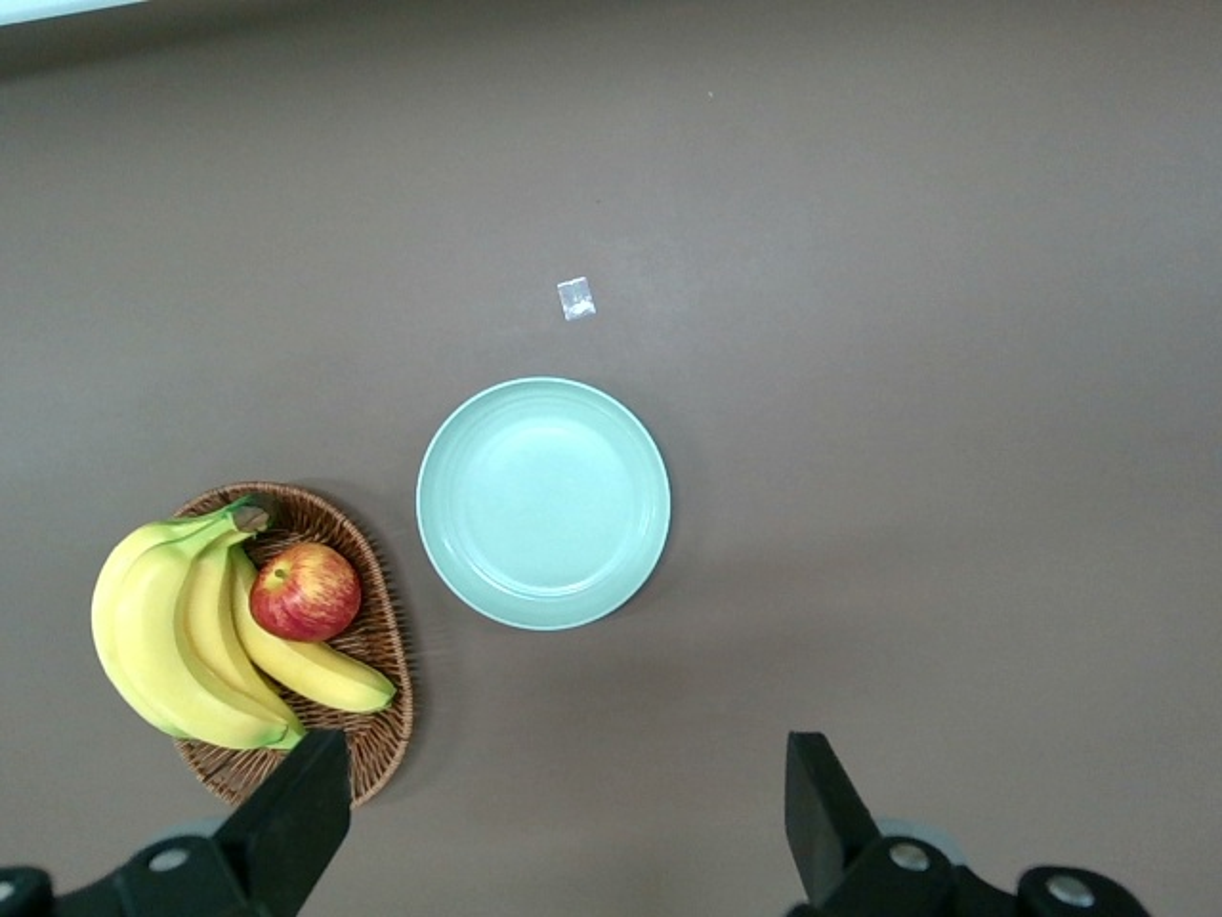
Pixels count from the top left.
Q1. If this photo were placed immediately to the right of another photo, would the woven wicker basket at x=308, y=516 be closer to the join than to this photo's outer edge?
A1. Yes.

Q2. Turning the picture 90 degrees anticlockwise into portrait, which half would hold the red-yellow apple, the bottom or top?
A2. Bottom.

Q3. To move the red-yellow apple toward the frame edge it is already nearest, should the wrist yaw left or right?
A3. Right.

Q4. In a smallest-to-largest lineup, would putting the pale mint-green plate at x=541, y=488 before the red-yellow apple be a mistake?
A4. Yes.

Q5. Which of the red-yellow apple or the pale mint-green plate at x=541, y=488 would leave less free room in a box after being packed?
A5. The pale mint-green plate.

